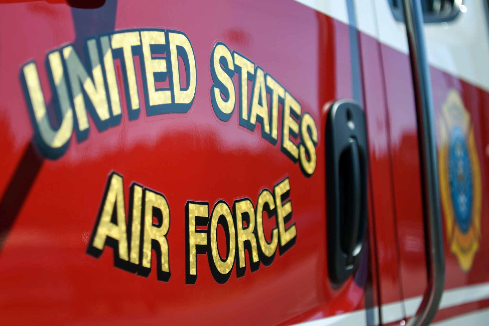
Looking through the camera, the blue and gold badge is about 131.8 cm away.
The black door handle at (345,186) and the blue and gold badge at (460,180) sit about 35.0 cm from each other.
The estimate for the length of the blue and gold badge is 33.9 cm.
